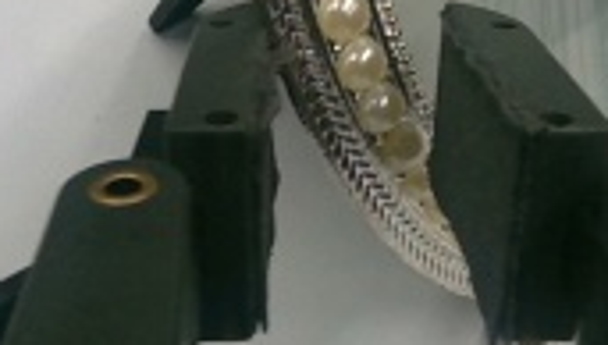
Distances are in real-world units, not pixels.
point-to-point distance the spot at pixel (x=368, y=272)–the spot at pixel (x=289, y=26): 0.084 m
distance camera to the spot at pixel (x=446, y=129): 0.098 m
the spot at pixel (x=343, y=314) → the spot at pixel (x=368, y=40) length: 0.078 m
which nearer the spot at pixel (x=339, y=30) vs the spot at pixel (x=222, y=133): the spot at pixel (x=222, y=133)
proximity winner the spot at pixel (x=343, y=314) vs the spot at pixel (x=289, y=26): the spot at pixel (x=289, y=26)
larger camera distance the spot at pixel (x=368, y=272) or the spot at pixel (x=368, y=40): the spot at pixel (x=368, y=272)
